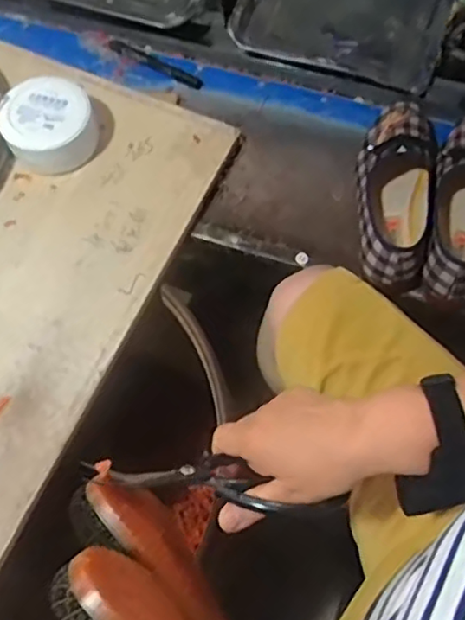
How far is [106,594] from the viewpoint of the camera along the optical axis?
1.097 feet

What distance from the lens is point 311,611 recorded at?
3.645 ft

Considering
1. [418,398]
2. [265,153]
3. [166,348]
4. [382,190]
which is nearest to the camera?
[418,398]

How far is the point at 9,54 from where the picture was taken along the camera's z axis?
0.809 m

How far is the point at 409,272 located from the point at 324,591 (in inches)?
28.71

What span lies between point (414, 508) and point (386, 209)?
0.373 metres

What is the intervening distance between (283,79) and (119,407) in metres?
0.614

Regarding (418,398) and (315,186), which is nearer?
(418,398)

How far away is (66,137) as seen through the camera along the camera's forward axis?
0.693 m

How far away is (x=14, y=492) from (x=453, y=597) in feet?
1.420

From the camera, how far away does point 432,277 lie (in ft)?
2.054

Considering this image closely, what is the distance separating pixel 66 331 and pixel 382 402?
1.187 ft

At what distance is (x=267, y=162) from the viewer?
77.0cm

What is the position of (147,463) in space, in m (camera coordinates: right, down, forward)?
(-0.149, 0.272, 1.101)

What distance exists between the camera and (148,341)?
1034 millimetres

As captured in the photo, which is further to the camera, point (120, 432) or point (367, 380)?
point (120, 432)

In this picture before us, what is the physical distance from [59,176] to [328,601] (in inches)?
33.93

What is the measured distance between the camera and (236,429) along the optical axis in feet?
1.520

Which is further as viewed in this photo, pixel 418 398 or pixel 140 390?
pixel 140 390

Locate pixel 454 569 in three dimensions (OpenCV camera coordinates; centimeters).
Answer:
(11.3, 13.2, 31.2)

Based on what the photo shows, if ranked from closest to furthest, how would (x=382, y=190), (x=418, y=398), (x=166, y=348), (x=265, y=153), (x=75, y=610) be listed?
(x=75, y=610)
(x=418, y=398)
(x=382, y=190)
(x=265, y=153)
(x=166, y=348)

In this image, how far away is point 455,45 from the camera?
169.6 cm

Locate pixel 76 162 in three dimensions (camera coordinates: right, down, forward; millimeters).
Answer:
(-184, -176, 732)
